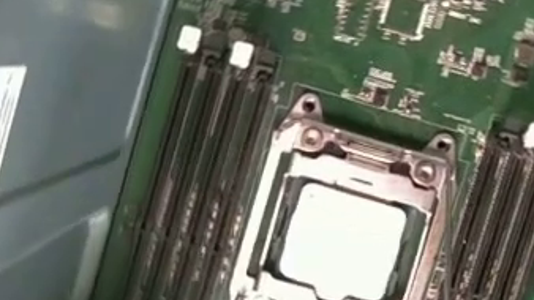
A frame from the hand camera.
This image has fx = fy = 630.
The cpu seen at <346, 239> measures 4.5 cm across.
Measured from the camera, the cpu seen at <346, 239> is 24.4 cm away.
